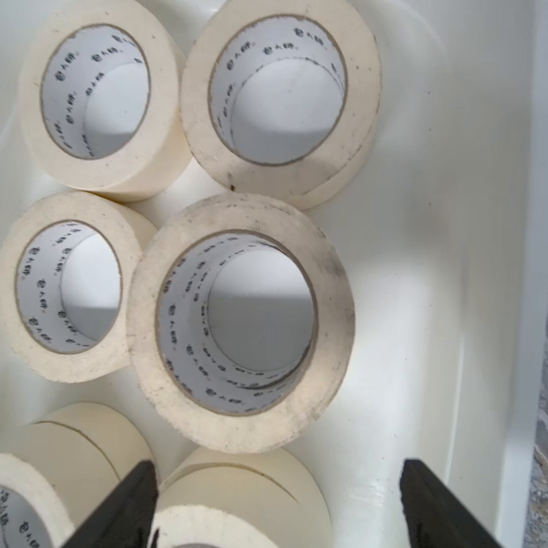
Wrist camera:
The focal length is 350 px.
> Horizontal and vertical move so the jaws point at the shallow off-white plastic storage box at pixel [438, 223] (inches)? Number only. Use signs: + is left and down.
[-3.7, -0.9]
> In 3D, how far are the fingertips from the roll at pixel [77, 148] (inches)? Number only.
10.1
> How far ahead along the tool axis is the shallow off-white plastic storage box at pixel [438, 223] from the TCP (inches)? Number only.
5.7
